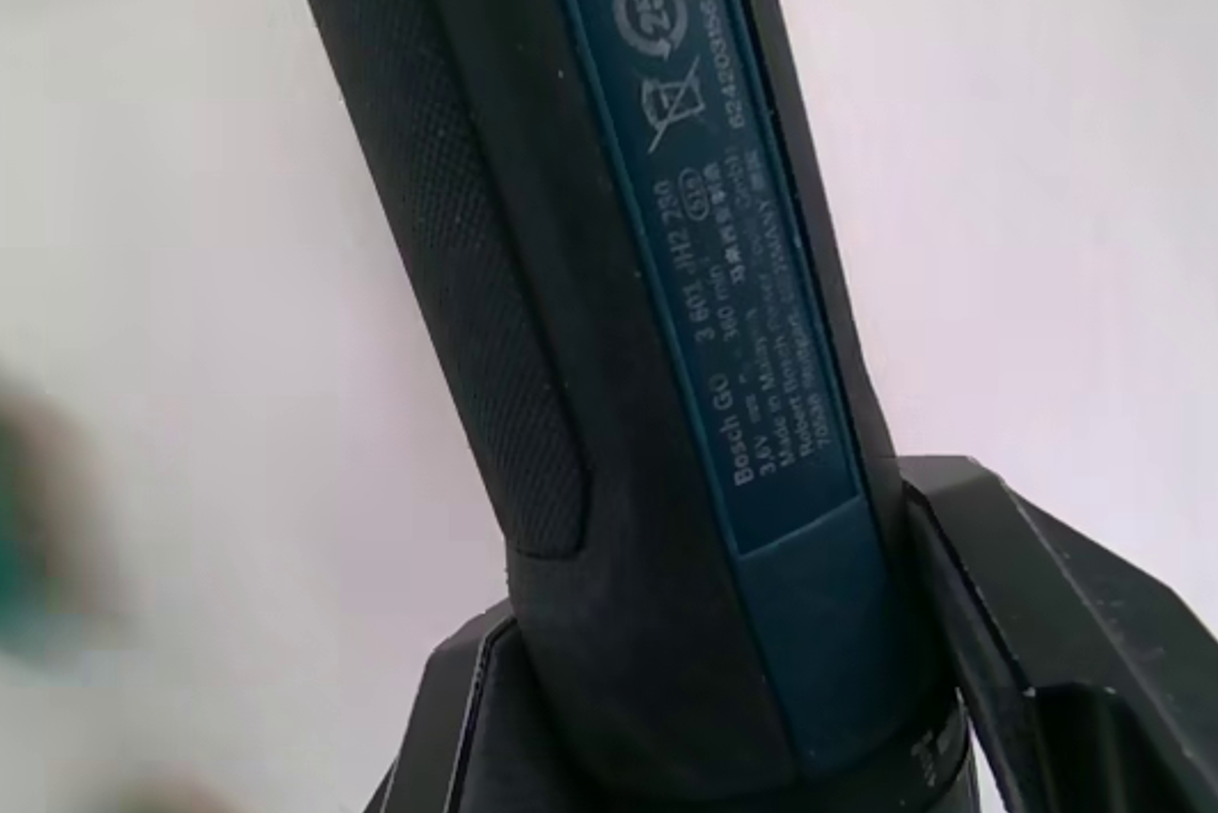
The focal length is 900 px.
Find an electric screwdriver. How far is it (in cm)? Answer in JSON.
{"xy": [582, 131], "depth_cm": 5.8}
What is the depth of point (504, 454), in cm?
6.7
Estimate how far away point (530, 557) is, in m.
0.070
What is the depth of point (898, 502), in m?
0.074
